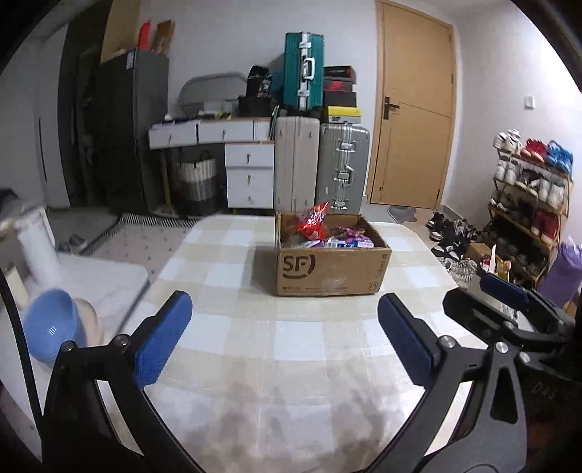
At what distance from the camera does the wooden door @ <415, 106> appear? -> approx. 2.04m
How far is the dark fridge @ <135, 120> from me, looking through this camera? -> approx. 1.44m
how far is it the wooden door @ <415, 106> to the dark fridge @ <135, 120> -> approx. 2.97m
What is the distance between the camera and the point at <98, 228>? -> approx. 1.71m
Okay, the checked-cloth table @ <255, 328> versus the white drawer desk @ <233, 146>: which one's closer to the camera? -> the checked-cloth table
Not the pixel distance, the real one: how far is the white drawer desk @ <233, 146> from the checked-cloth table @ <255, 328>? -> approx. 1.66m
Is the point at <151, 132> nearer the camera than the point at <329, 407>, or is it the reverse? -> the point at <329, 407>
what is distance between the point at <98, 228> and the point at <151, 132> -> approx. 1.11m
